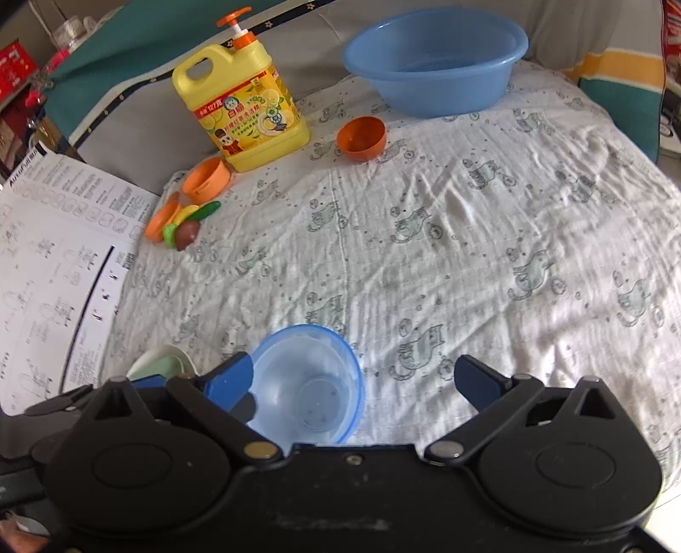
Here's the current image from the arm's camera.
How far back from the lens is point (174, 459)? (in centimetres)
About 4.7 centimetres.
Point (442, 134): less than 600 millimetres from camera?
Yes.
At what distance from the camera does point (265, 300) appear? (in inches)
Maybe 13.0 inches.
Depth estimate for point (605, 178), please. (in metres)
Around 0.248 metres.
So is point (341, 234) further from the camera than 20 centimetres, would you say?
Yes.
